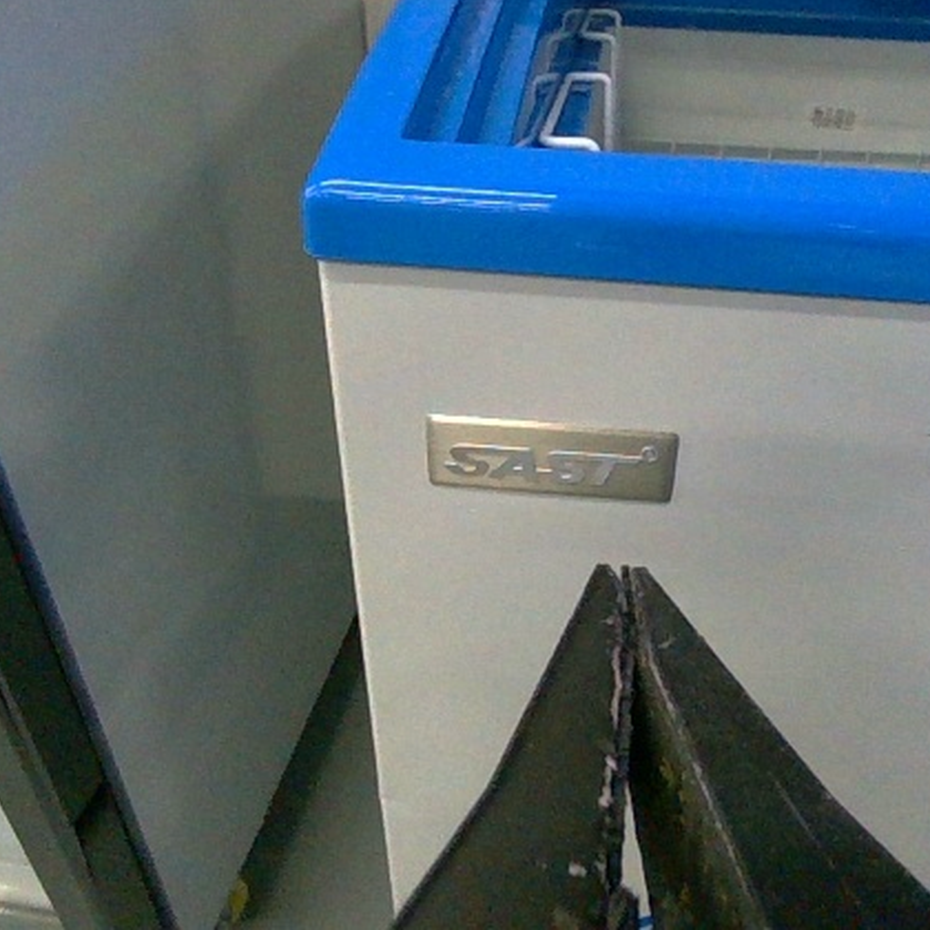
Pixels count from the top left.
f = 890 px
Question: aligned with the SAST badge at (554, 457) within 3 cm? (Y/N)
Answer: N

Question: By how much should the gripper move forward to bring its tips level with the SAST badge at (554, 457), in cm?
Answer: That'd be 14.3 cm.

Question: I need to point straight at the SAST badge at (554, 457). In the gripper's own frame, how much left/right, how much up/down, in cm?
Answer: Move the gripper 0.3 cm to the left and 7.4 cm down.

